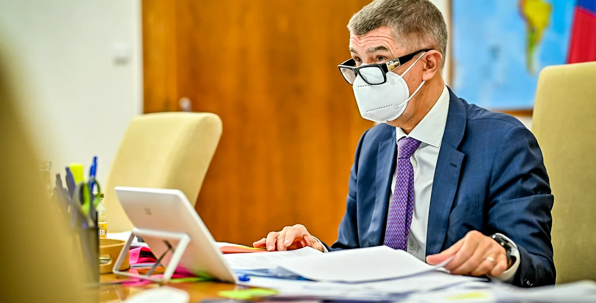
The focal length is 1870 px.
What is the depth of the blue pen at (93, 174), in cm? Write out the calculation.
Edges: (94, 156), (90, 191)
Real size across the line of sight: about 6.0 cm
Size in the image = sqrt((94 - 90)^2 + (191 - 156)^2) = 35 px
Depth = focal length * real size / size in the image = 1870 * 6.0 / 35 = 320.6 cm
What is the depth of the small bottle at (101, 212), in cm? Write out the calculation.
Edges: (100, 193), (103, 238)
Real size across the line of sight: about 8.2 cm
Size in the image = sqrt((103 - 100)^2 + (238 - 193)^2) = 45 px
Depth = focal length * real size / size in the image = 1870 * 8.2 / 45 = 340.8 cm
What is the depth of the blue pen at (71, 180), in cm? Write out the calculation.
Edges: (65, 167), (73, 196)
Real size across the line of sight: about 5.0 cm
Size in the image = sqrt((73 - 65)^2 + (196 - 167)^2) = 30 px
Depth = focal length * real size / size in the image = 1870 * 5.0 / 30 = 311.7 cm
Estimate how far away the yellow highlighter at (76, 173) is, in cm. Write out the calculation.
Edges: (70, 163), (78, 184)
Real size across the line of sight: about 3.8 cm
Size in the image = sqrt((78 - 70)^2 + (184 - 163)^2) = 22 px
Depth = focal length * real size / size in the image = 1870 * 3.8 / 22 = 323.0 cm
